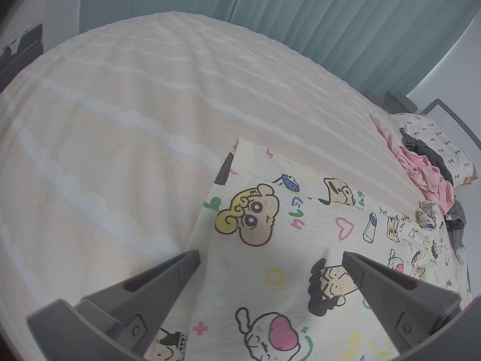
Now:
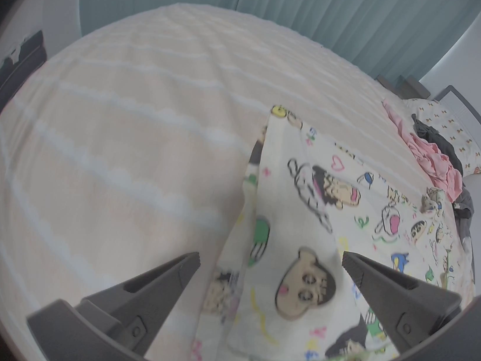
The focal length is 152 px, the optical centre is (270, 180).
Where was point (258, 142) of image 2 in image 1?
[231, 155]
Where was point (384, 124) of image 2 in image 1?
[373, 138]
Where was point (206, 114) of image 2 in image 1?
[174, 119]
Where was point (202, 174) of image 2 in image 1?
[156, 190]
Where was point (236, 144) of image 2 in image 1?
[203, 155]
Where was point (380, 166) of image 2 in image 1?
[371, 180]
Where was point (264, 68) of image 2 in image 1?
[248, 75]
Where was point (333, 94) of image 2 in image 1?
[321, 105]
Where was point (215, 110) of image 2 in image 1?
[184, 116]
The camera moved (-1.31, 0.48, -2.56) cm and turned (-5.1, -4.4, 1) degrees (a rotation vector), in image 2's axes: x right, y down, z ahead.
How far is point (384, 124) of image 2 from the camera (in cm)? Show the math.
In image 1: (373, 138)
Lens distortion: too large to triangulate
Estimated depth ≈ 36.5 cm
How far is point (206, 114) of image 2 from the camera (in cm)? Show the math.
In image 1: (174, 119)
Lens distortion: too large to triangulate
Estimated depth ≈ 14.9 cm
